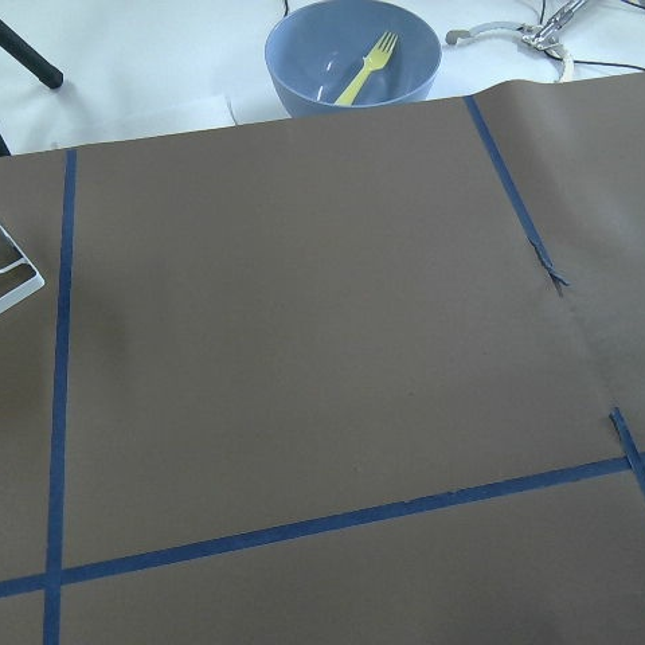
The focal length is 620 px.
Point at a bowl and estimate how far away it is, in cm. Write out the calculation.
Position in the image: (317, 47)
Endpoints: (266, 65), (439, 41)
Apparent size = sqrt((439 - 266)**2 + (65 - 41)**2) = 175 px
Actual size ~ 19.5 cm
Depth = focal length * actual size / apparent size = 620 * 19.5 / 175 = 69.1 cm
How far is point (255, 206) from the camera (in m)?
0.562
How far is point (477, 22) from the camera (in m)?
0.872
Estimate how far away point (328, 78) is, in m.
0.747
